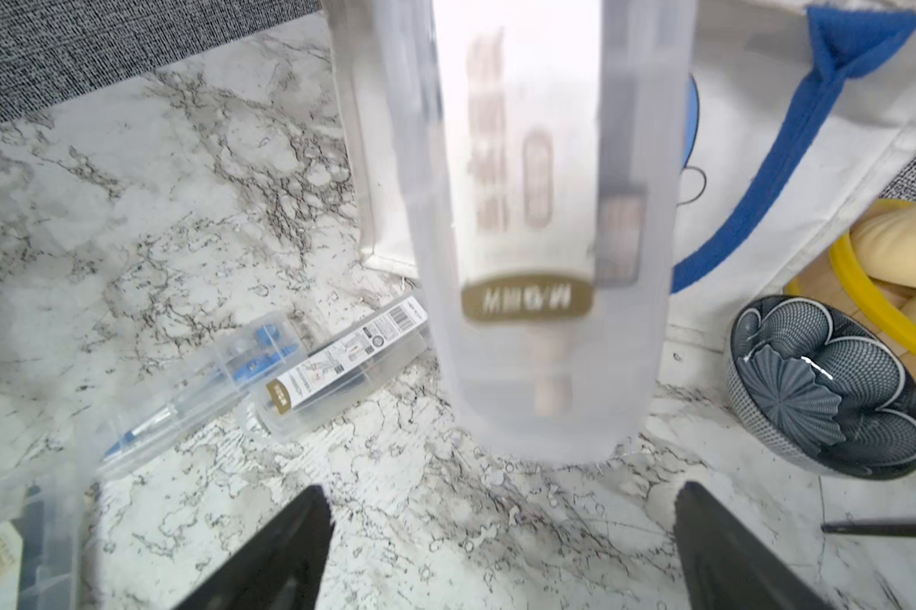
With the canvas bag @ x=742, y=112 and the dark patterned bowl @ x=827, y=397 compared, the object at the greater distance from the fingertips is the dark patterned bowl.
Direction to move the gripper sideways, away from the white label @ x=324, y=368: right.
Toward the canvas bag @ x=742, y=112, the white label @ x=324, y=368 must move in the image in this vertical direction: up.
